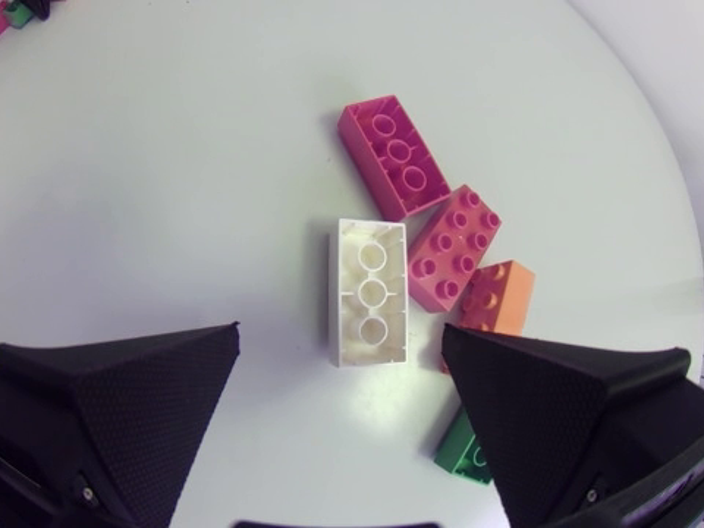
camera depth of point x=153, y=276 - 13 centimeters
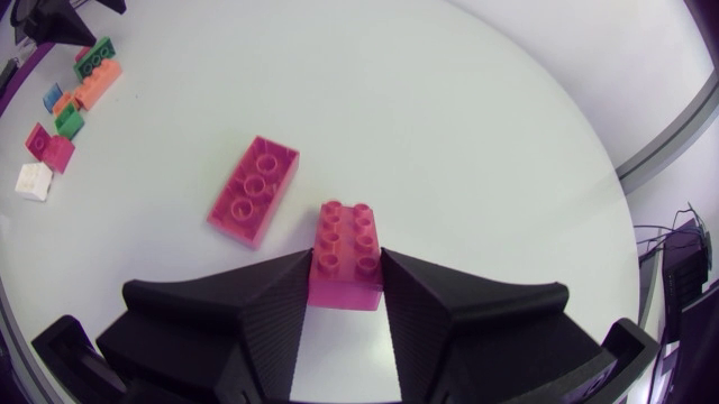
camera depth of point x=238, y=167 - 14 centimeters
